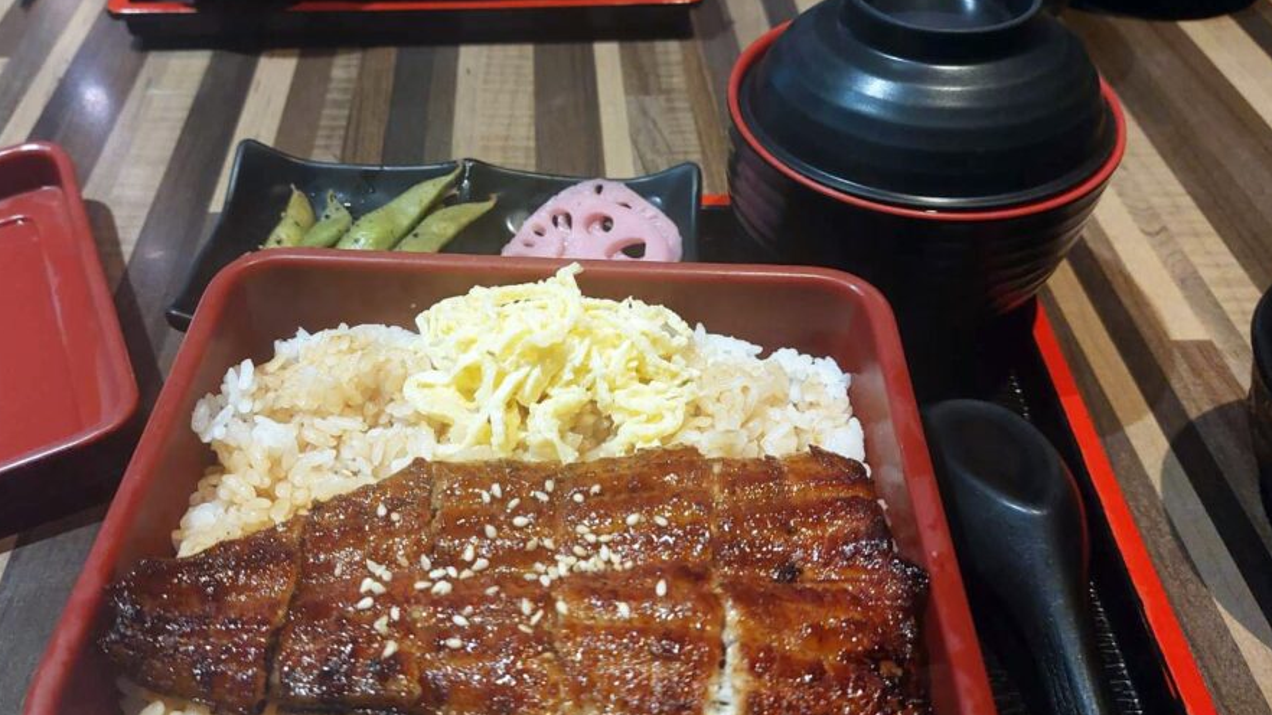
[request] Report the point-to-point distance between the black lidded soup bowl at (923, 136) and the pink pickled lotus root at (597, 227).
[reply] 11 cm.
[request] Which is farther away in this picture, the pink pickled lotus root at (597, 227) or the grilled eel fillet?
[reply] The pink pickled lotus root.
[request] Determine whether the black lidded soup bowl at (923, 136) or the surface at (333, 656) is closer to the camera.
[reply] The surface at (333, 656).
